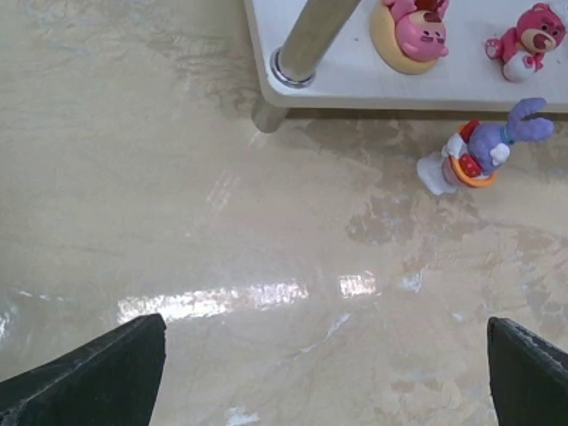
> Depth to pixel (358, 138), please. Tell me briefly.
0.441 m from the camera.
> Please compute the straight-line distance between pixel (523, 276) and pixel (107, 102). Tell me briefly.
Roughly 0.349 m.
> depth from camera for pixel (125, 20)
Tell me briefly.
Maybe 0.413 m.
> Depth comparison between pixel (320, 81) and pixel (523, 276): which is farther? Tell me briefly.
The more distant is pixel (523, 276).
> From the camera, how far is pixel (438, 422)? Tell me briefly.
Approximately 0.383 m.
> Where along the depth axis is pixel (107, 102), counting from the camera? Tell me briefly.
I'd say 0.387 m.
